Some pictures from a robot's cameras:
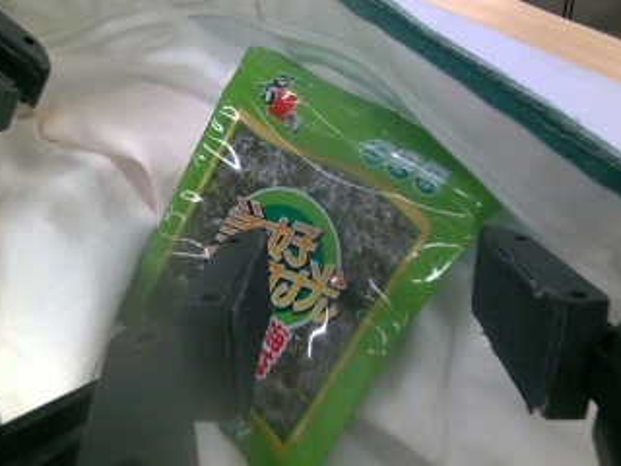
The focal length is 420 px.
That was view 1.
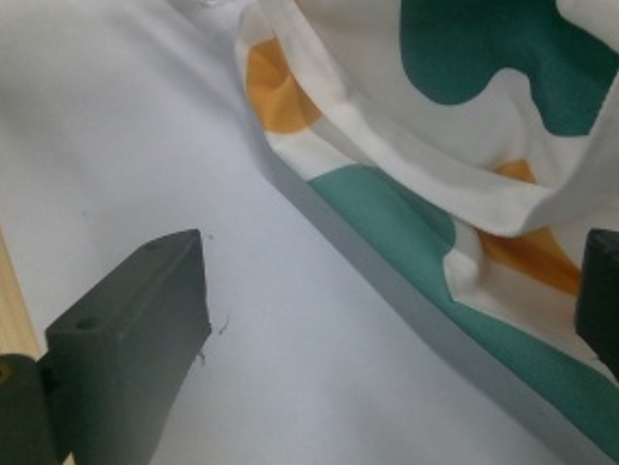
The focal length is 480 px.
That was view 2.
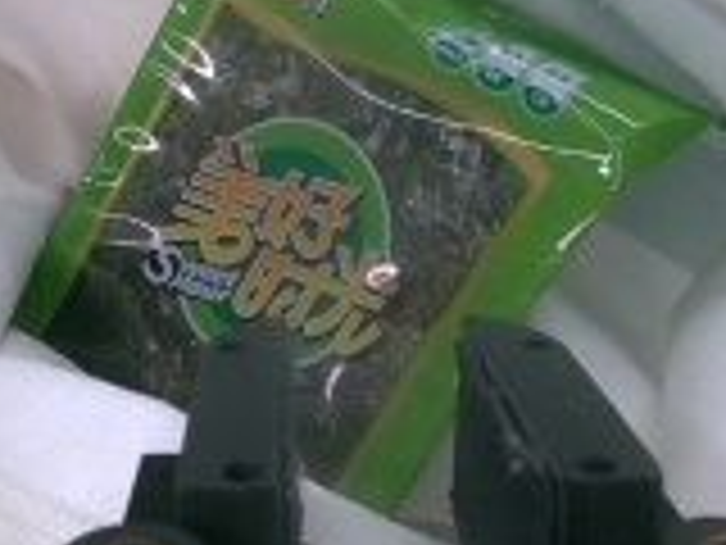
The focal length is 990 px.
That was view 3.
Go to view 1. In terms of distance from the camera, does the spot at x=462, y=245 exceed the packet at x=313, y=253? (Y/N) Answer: N
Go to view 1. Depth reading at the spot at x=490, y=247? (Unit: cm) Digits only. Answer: 8.8
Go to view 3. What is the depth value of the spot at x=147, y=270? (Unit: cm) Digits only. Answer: 21.4
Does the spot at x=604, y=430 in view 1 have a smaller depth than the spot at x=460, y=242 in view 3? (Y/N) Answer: Y
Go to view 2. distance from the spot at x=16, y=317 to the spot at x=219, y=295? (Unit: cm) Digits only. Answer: 8.8
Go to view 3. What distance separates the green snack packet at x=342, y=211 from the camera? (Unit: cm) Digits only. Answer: 19.7
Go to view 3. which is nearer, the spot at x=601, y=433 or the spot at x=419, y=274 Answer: spot at x=601, y=433
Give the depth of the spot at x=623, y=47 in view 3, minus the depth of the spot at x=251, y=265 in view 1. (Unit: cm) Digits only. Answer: 9.2
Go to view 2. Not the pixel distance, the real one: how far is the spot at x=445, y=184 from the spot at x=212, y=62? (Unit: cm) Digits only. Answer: 19.4
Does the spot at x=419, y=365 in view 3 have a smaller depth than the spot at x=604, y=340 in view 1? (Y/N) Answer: N
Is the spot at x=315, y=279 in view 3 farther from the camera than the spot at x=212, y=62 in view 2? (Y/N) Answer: N
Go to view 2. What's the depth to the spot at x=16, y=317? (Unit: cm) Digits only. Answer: 21.6
